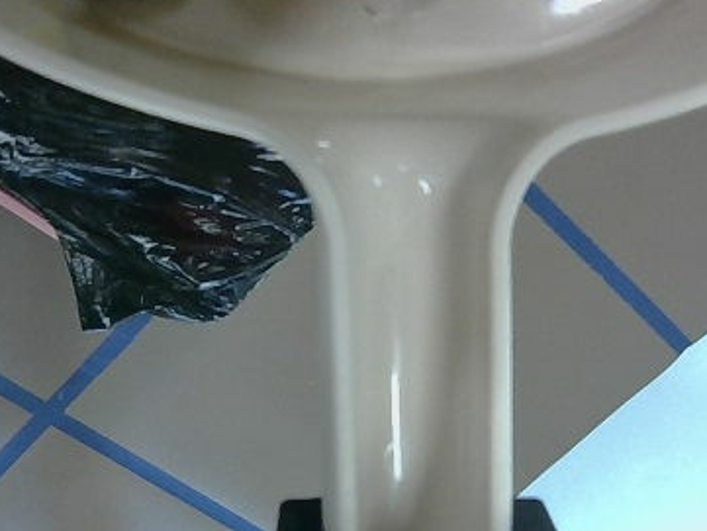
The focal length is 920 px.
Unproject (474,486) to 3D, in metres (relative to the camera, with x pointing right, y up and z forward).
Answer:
(0.019, -0.034, 0.139)

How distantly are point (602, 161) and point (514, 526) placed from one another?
0.327m

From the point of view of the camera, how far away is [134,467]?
465mm

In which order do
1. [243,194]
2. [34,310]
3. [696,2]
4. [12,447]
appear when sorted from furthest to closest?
[12,447], [34,310], [243,194], [696,2]

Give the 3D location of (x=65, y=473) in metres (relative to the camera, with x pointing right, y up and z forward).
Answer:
(-0.147, -0.106, 0.460)

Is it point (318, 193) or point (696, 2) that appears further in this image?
point (696, 2)

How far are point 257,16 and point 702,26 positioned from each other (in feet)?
0.288

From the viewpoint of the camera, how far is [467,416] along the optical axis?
142 mm

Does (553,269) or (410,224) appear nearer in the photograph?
(410,224)

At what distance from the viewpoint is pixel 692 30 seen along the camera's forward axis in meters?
0.183

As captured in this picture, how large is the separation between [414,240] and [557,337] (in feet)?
1.139

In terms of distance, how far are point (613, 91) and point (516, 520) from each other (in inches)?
2.98

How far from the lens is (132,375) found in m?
0.442

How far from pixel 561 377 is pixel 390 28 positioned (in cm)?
33.3

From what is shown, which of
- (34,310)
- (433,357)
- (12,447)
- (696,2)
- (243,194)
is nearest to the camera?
(433,357)

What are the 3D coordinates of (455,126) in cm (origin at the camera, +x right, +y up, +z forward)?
(1.7, 2.3, 15.4)

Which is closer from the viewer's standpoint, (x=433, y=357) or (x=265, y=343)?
(x=433, y=357)

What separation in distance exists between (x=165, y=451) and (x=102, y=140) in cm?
22.0

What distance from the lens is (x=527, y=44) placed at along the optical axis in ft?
0.644

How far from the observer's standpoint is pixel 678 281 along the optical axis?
0.479 m

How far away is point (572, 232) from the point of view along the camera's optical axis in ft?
1.491

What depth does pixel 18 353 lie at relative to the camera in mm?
427

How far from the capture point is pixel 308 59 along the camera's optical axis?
0.192m
